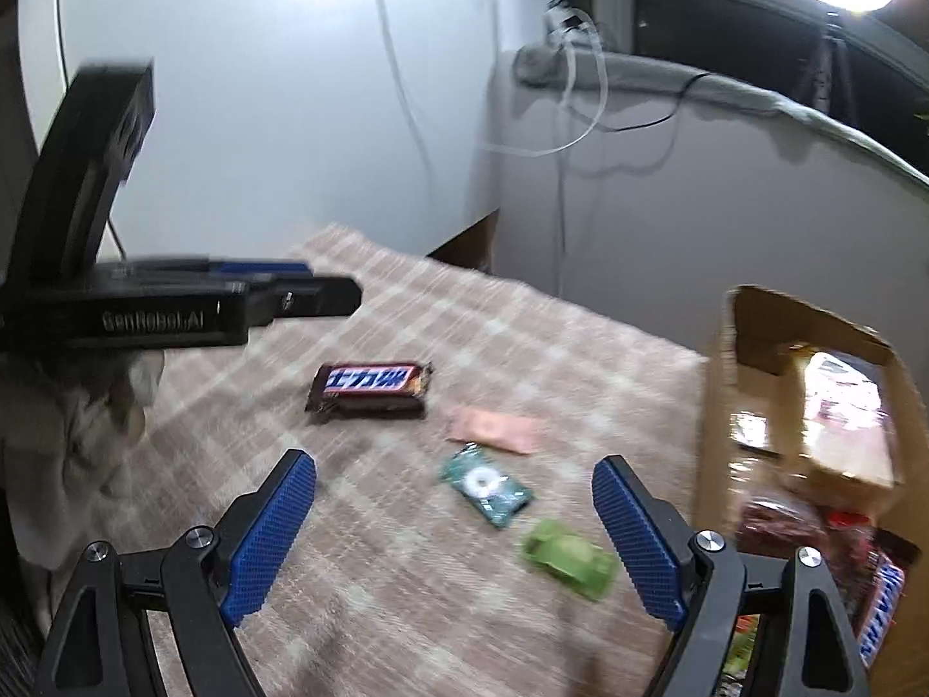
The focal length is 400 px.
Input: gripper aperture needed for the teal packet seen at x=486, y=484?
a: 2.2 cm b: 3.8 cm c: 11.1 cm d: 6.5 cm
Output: a: 2.2 cm
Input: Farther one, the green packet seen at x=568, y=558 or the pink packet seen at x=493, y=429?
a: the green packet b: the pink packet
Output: b: the pink packet
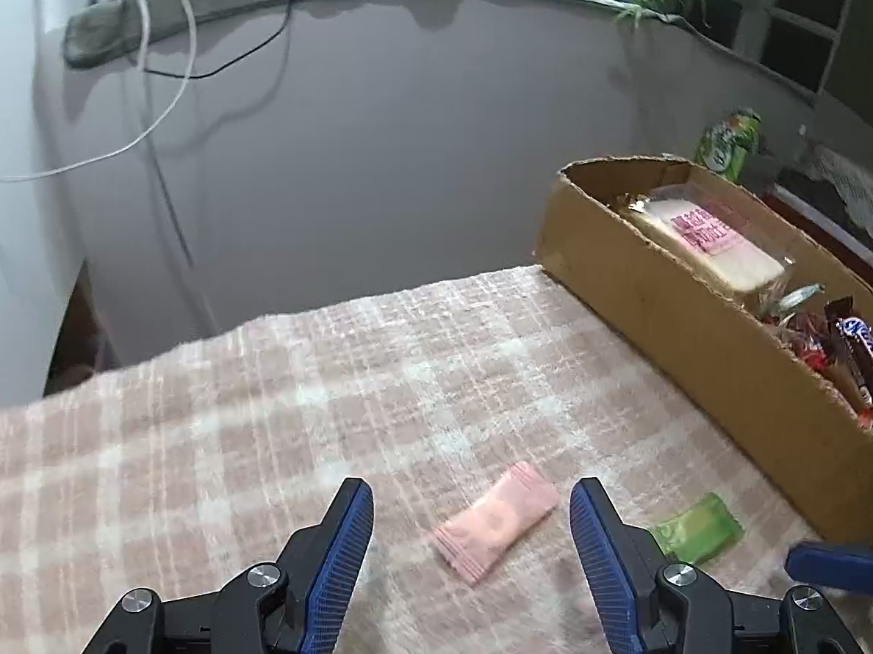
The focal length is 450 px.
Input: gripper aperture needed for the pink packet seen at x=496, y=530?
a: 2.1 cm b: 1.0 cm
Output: a: 2.1 cm
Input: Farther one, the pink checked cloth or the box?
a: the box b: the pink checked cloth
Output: a: the box
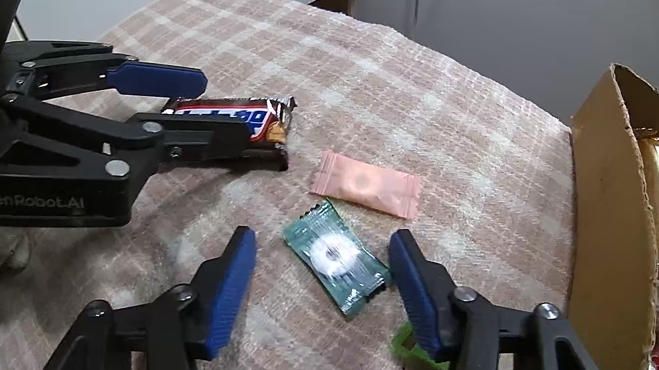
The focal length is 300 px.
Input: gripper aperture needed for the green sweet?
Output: 2.2 cm.
